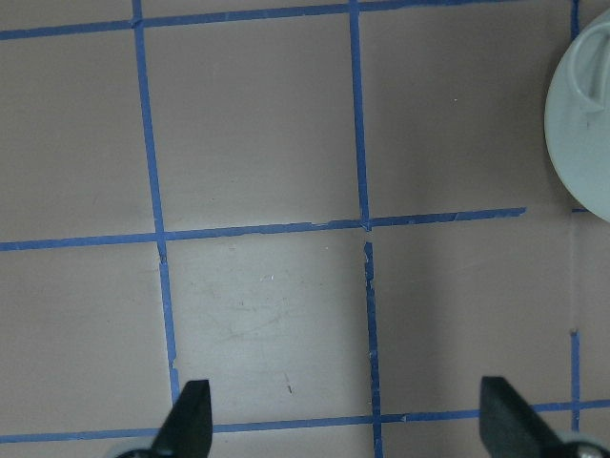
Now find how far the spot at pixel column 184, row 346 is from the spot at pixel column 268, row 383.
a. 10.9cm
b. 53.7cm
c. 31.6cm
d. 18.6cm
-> a. 10.9cm
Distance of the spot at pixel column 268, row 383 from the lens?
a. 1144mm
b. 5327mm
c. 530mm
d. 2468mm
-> c. 530mm
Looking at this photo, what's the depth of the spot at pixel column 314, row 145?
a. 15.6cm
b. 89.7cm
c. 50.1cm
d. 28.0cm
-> c. 50.1cm
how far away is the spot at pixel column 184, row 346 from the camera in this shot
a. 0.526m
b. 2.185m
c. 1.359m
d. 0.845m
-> a. 0.526m
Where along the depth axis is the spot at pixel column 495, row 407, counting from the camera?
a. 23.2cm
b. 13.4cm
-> b. 13.4cm
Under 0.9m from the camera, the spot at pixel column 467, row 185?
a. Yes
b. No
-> a. Yes
